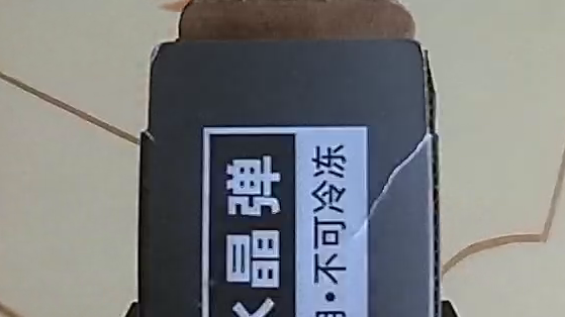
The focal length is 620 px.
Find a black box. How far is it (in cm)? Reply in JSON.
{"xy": [288, 160], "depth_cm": 10.2}
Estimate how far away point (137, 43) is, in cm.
31.6
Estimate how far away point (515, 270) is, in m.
0.259
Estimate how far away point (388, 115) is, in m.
0.103
